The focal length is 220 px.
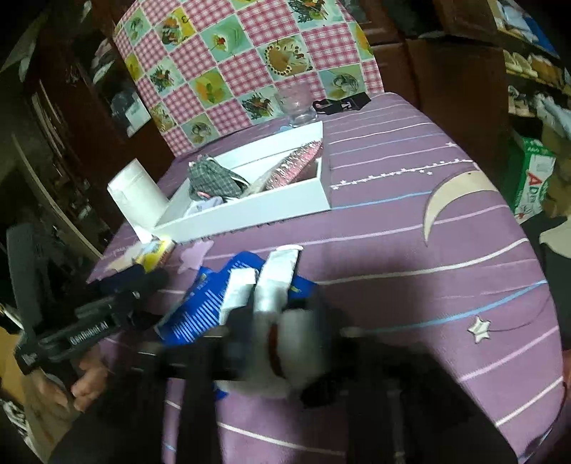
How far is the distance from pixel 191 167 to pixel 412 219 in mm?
305

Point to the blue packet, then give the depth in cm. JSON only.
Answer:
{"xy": [200, 314], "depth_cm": 17.8}

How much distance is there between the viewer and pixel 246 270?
0.193 meters

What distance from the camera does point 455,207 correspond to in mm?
159

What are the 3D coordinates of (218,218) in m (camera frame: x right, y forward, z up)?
(-0.077, 0.256, 0.021)

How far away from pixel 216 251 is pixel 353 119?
1.191ft

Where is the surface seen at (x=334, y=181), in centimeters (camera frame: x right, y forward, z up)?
(6.4, 26.0, 6.6)

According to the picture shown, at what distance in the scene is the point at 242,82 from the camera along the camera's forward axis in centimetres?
50.9

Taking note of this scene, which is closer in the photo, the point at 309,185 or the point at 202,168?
the point at 309,185

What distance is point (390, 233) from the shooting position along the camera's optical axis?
0.175 m

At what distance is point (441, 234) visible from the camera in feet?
0.495

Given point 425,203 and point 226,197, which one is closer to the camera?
point 425,203

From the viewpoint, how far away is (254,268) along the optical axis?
0.199 meters

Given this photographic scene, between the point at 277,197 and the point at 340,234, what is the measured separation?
73 mm

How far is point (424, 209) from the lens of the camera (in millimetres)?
175

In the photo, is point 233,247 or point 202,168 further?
point 202,168

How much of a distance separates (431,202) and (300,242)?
13.7cm

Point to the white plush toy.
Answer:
[303,343]

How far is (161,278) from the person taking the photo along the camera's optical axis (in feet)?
0.556
